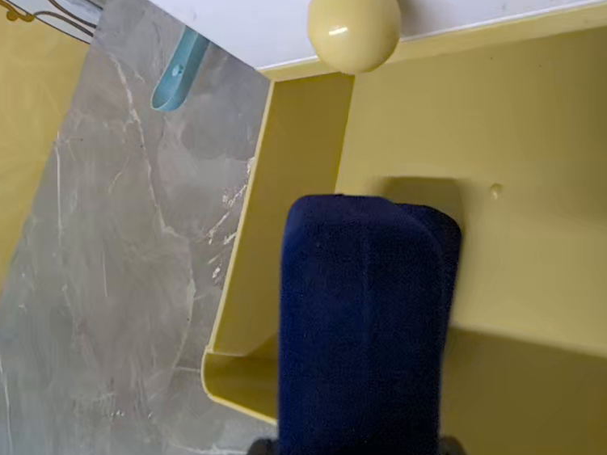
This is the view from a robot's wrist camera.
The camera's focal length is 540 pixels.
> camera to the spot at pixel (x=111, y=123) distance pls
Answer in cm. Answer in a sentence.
In this image, the depth of the spot at pixel (x=111, y=123) is roughly 53.0 cm.
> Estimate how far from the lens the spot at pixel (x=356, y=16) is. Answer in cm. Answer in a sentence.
Looking through the camera, the spot at pixel (x=356, y=16) is about 14.8 cm away.
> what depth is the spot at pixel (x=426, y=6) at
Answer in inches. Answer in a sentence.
The spot at pixel (x=426, y=6) has a depth from the camera of 6.3 in.
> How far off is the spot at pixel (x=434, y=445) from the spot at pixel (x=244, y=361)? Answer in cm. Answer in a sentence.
The distance from the spot at pixel (x=244, y=361) to the spot at pixel (x=434, y=445) is 17.9 cm.
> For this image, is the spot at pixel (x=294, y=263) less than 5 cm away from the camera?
no
